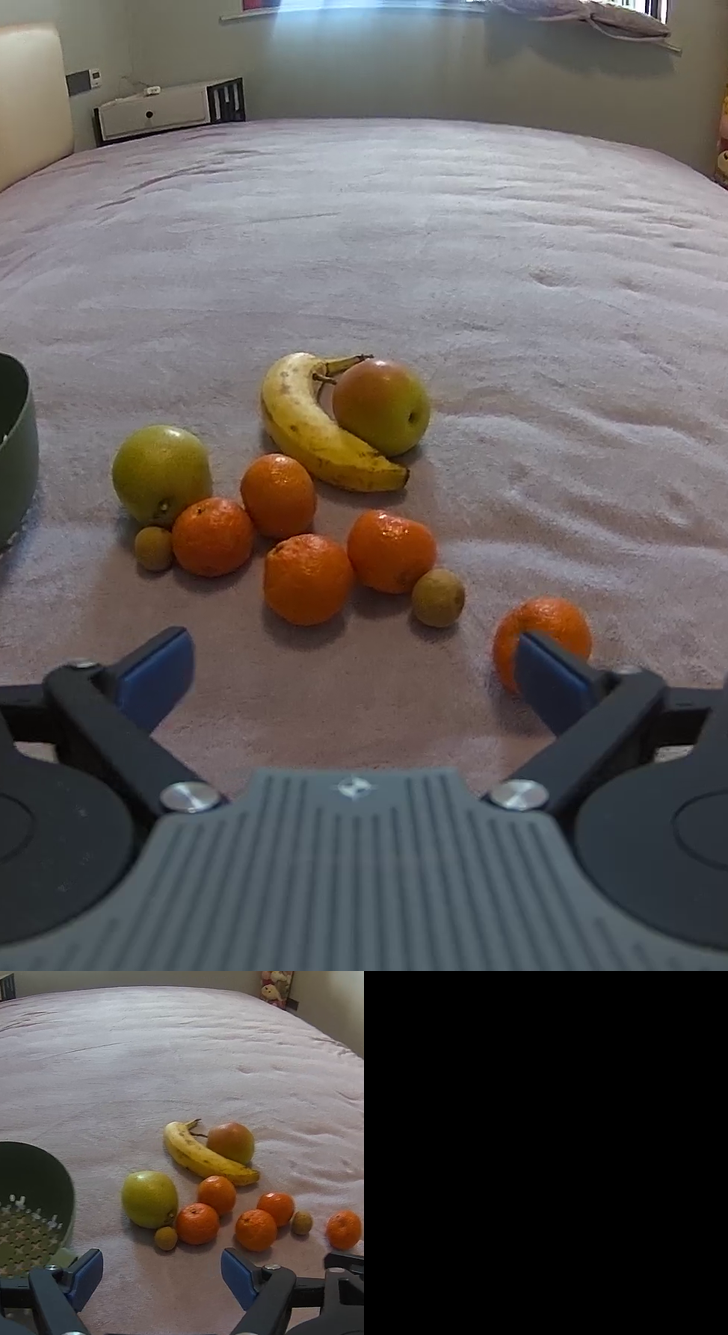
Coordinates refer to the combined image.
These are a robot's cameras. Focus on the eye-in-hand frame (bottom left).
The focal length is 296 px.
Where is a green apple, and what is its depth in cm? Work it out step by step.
Position in the image: (150, 1199)
Edges: (121, 1200), (178, 1200)
Size in pixels = 178 - 121 = 57 px
Real size: about 6.1 cm
Depth = focal length * real size / size in pixels = 296 * 6.1 / 57 = 31.7 cm
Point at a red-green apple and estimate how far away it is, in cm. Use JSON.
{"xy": [231, 1142], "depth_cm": 37.2}
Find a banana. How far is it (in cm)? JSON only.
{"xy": [209, 1156], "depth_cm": 36.4}
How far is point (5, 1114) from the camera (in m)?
0.465
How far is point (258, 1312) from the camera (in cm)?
7.3
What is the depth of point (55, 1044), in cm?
69.8
